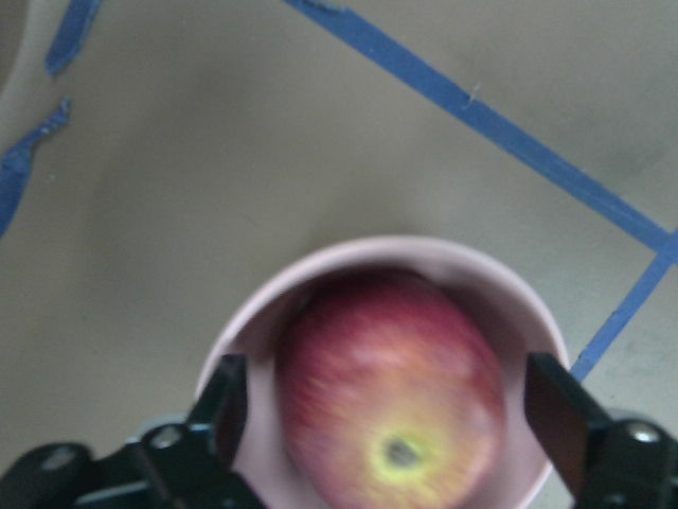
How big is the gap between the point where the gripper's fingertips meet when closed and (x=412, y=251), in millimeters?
50

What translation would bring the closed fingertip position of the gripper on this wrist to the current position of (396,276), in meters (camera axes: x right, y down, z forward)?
(0.005, -0.031, 0.005)

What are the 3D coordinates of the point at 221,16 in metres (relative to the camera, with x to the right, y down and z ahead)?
(-0.042, -0.078, 0.164)

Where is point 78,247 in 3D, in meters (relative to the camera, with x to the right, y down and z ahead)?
(-0.098, -0.002, 0.180)

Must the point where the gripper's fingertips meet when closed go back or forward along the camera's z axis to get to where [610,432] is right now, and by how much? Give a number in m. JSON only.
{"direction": "back", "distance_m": 0.053}

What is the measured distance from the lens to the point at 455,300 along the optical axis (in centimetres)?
19.1

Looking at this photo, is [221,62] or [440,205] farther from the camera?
[440,205]

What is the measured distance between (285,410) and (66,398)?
10.5cm

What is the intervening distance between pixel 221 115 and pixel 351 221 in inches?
2.39

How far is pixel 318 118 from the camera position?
0.178 metres

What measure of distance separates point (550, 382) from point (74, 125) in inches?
6.64

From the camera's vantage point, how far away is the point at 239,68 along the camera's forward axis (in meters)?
0.170

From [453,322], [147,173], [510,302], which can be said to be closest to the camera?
[453,322]

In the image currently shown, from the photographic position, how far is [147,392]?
0.202 meters

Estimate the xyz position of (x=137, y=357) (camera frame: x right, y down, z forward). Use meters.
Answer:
(-0.084, 0.042, 0.197)

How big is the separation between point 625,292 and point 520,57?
0.376 ft

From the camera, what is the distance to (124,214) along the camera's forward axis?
0.179 metres

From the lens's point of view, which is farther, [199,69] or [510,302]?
[510,302]

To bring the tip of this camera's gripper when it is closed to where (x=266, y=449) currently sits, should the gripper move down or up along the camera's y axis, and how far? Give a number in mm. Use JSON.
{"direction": "down", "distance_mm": 33}

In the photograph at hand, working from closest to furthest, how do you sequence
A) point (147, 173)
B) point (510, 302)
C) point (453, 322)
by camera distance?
point (453, 322) < point (147, 173) < point (510, 302)

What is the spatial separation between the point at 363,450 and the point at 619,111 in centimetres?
16.0

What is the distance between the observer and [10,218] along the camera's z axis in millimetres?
174

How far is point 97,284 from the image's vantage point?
18.5 centimetres

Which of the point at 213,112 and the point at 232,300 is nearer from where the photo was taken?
the point at 213,112

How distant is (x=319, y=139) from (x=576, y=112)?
10.1 cm

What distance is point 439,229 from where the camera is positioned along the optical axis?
0.198 metres

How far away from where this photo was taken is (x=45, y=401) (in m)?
0.197
